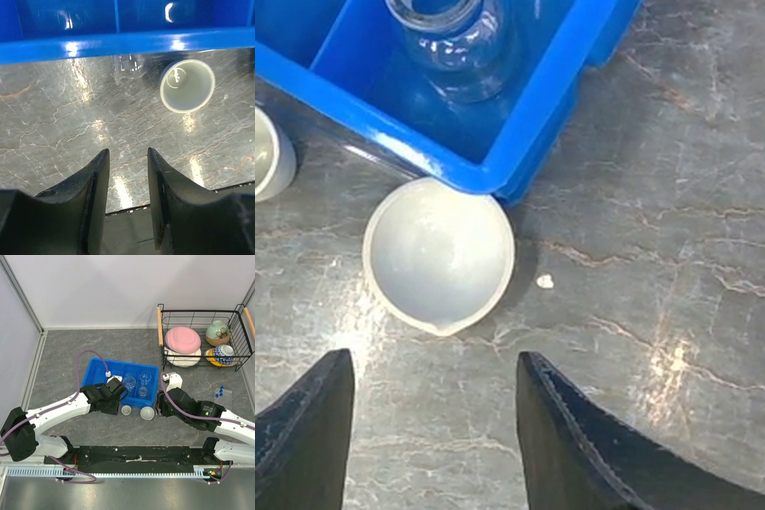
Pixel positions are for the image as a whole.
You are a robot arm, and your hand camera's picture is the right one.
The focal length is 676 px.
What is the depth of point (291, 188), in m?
0.32
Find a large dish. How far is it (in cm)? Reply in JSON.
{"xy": [438, 257], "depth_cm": 29.1}
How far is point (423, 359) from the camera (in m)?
0.31
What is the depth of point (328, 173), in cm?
32.0
